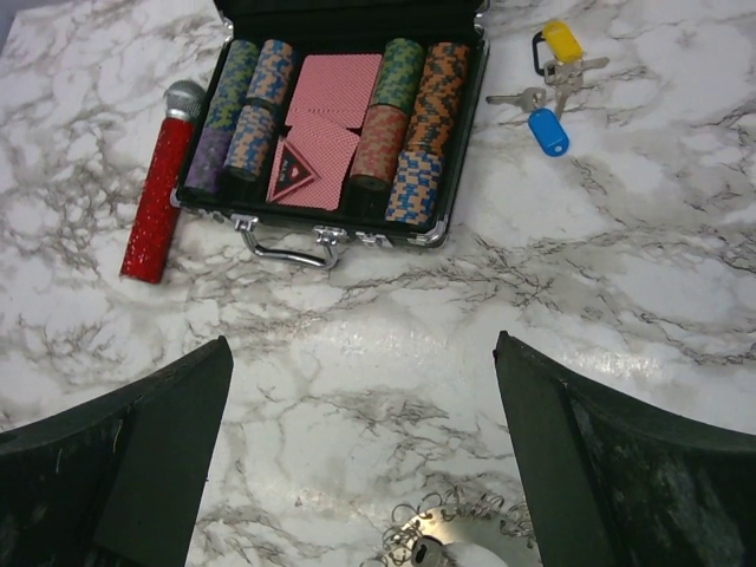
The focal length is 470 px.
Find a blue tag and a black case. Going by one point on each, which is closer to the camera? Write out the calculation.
Blue tag: at (545, 124), depth ≈ 40.1 cm
Black case: at (319, 26), depth ≈ 47.6 cm
Compare the depths: 40.1 < 47.6
Answer: blue tag
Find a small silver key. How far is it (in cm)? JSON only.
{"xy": [532, 99], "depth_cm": 41.3}
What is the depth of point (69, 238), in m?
0.587
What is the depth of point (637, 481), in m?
0.069
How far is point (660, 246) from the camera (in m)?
0.352
